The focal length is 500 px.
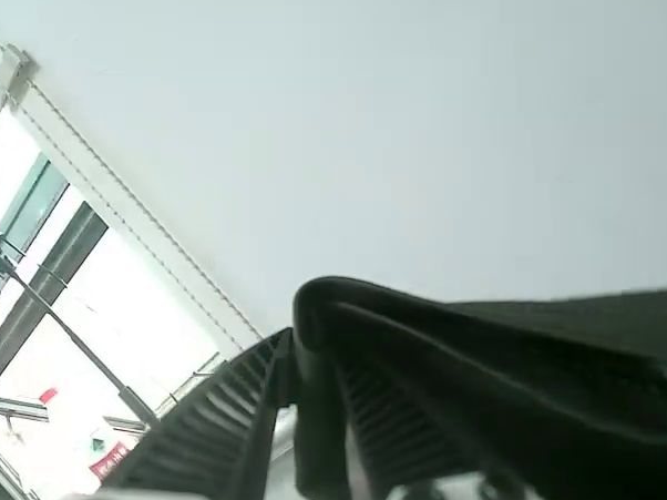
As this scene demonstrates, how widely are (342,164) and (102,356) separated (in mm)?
607

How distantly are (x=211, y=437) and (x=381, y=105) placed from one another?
0.428 metres

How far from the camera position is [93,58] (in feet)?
1.836

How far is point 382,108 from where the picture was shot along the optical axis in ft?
1.565

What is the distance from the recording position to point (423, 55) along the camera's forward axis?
456mm

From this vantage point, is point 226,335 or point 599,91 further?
point 226,335

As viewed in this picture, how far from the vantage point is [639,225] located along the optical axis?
42.6cm

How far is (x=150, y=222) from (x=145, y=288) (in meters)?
0.260

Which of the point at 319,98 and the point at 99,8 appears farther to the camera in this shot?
the point at 99,8

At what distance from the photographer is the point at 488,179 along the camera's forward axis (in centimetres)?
46.1

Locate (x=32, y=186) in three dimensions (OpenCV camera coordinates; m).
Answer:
(-0.448, -0.094, 0.750)

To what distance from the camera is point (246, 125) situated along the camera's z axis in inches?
20.74

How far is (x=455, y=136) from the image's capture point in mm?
461

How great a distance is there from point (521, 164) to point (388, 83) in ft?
0.467

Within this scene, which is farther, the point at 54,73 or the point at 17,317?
the point at 17,317

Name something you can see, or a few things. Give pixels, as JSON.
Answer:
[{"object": "shirt", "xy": [515, 355]}, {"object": "window", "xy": [50, 322]}]

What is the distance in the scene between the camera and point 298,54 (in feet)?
1.611

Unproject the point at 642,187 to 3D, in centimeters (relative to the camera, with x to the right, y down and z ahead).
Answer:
(25.8, -5.2, 41.9)
